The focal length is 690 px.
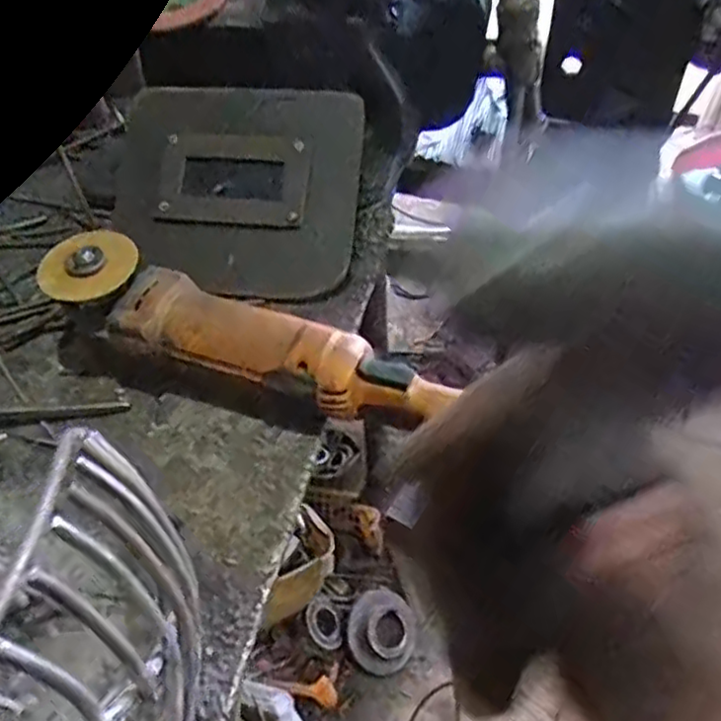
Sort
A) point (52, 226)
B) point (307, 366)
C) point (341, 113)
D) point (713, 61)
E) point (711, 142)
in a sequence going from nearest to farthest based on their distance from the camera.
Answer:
1. point (307, 366)
2. point (341, 113)
3. point (52, 226)
4. point (713, 61)
5. point (711, 142)

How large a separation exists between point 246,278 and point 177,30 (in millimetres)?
241

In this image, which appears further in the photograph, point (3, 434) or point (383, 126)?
point (383, 126)

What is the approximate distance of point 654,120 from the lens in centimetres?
136.8

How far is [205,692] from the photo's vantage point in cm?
39.5

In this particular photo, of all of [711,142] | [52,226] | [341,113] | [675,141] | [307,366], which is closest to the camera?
[307,366]

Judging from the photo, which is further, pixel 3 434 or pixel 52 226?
pixel 52 226

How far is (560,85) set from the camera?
1.20 m

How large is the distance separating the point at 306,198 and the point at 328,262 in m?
0.06

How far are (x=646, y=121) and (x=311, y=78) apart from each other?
39.12 inches

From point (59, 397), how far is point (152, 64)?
1.095ft

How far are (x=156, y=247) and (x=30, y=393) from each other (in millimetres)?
163

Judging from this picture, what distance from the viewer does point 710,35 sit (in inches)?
40.95

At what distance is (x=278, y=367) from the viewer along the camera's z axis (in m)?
0.49

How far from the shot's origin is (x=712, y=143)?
1417mm

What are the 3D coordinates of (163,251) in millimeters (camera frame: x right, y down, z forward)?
(-174, -96, 613)

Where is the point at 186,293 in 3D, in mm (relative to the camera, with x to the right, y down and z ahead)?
(-130, -50, 518)

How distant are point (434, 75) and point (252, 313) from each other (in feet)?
0.92

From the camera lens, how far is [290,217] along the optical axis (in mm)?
591

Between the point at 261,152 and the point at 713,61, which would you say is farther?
the point at 713,61

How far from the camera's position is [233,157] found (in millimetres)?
606

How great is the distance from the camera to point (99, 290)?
506mm

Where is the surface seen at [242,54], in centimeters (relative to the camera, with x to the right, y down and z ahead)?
(-10.6, -27.4, 62.3)
